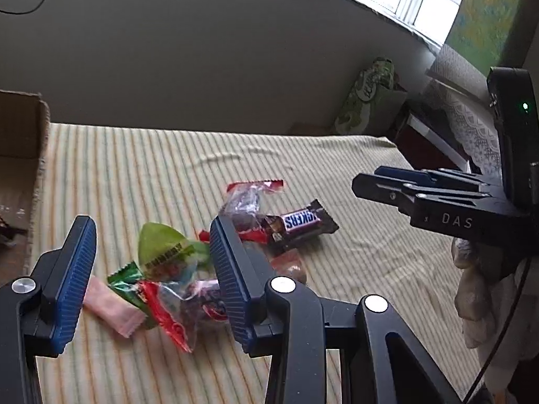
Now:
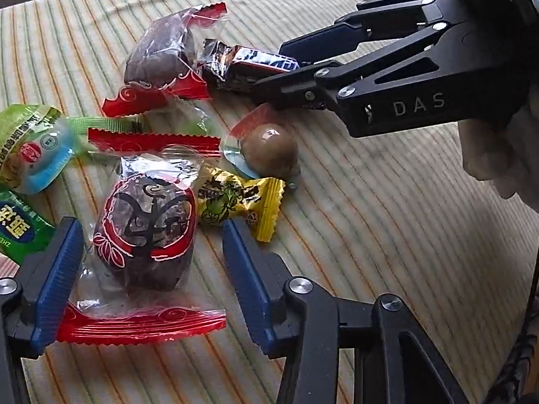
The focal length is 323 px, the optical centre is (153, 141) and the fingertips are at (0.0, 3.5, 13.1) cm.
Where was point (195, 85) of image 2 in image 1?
[261, 238]
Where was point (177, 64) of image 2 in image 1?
[253, 221]
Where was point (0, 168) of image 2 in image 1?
[150, 268]
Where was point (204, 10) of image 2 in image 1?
[271, 186]
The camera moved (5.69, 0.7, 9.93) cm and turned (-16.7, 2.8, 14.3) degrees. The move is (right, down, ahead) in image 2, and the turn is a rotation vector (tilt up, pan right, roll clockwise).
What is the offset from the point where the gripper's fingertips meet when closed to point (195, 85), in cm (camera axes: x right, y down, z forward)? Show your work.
Match in image 1: (261, 238)
Lens distortion: too large to triangulate
Depth ≈ 13.3 cm
Right of the camera = (x - centre x) × depth / focal length = (195 - 153) × 13.3 / 323 = 1.7 cm
Down from the camera = (y - centre y) × depth / focal length = (85 - 141) × 13.3 / 323 = -2.3 cm
Offset = (right, down, depth) - fingertips = (1.7, -2.3, 13.3) - (0.0, 3.5, 13.1) = (1.7, -5.8, 0.2) cm
Between the fingers? no
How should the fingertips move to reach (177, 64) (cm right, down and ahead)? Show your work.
Match in image 1: (253, 221)
Lens distortion: too large to triangulate
Depth ≈ 13.5 cm
Right of the camera = (x - centre x) × depth / focal length = (177 - 153) × 13.5 / 323 = 1.0 cm
Down from the camera = (y - centre y) × depth / focal length = (64 - 141) × 13.5 / 323 = -3.2 cm
Offset = (right, down, depth) - fingertips = (1.0, -3.2, 13.5) - (0.0, 3.5, 13.1) = (1.0, -6.7, 0.4) cm
Between the fingers? no
